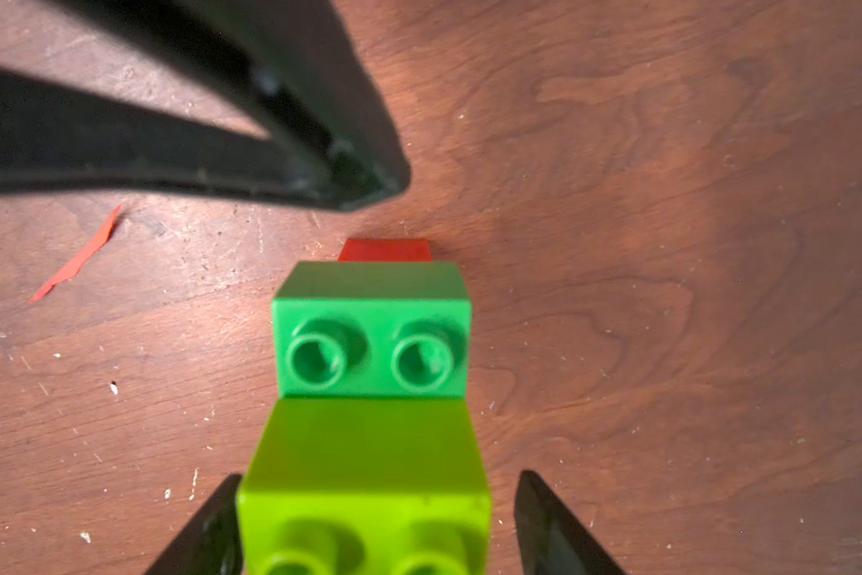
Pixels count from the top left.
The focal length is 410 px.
Can you see if the red scrap near (74, 262) is left of the fingertips? Write 1 for yes and 0 for no. Answer: 1
How far forward, along the gripper's axis, is the red scrap near (74, 262) from the tips of the jaws, in cm? Round it. Answer: In the pointing direction, the distance still to close between the jaws and the red scrap near (74, 262) is 9 centimeters.
